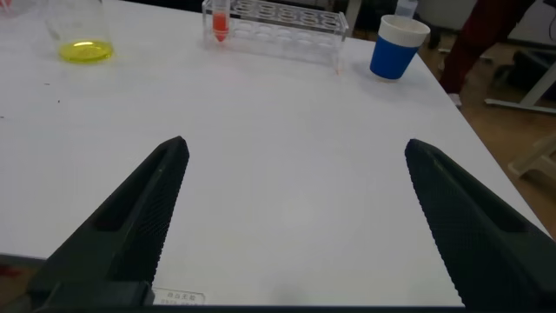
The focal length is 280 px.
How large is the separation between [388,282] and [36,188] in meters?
0.324

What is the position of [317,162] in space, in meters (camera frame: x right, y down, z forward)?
(0.049, 0.003, 0.331)

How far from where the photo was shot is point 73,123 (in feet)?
1.051

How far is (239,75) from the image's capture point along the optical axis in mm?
446

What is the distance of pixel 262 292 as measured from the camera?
0.218 m

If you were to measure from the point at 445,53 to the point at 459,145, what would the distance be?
2.900 meters

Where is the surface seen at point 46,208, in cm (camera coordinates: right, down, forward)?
(-19.9, 4.2, 24.2)

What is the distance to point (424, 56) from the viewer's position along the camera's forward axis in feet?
8.556

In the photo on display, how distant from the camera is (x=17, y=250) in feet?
0.699

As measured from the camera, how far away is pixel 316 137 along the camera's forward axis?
0.362 metres

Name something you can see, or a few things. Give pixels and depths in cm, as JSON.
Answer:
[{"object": "blue paper cup", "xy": [399, 46], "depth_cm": 45.2}]

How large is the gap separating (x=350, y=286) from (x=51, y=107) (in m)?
0.384

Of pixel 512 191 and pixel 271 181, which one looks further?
pixel 512 191

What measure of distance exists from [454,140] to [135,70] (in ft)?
1.565

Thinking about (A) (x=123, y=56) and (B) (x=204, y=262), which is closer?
(B) (x=204, y=262)

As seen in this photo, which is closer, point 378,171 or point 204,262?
point 204,262

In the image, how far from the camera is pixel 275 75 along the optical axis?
18.22 inches

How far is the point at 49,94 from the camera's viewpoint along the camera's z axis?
0.350 metres
